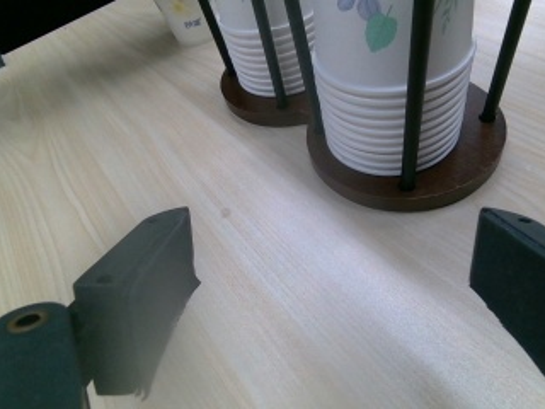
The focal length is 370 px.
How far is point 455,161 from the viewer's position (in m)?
0.18

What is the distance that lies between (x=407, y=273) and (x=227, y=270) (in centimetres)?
8.7

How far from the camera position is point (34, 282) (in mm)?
218

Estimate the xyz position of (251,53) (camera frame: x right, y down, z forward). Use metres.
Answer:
(-0.013, -0.091, 0.225)

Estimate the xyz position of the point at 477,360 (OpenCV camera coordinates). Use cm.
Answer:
(7.8, 5.9, 13.4)

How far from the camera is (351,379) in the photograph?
0.468 feet

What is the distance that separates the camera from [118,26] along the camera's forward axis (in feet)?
1.39

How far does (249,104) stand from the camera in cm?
25.1

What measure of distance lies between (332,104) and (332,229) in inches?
2.41

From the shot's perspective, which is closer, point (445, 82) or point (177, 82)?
point (445, 82)

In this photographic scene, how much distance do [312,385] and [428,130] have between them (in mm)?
119

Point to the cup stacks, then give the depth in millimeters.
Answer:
(390,94), 145 millimeters

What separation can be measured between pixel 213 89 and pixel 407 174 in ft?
0.60

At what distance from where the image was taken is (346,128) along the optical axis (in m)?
0.17

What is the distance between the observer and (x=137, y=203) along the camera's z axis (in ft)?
0.78

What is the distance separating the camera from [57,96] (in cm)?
35.3

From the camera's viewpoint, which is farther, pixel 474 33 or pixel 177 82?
pixel 177 82

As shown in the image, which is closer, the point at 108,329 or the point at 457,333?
the point at 108,329
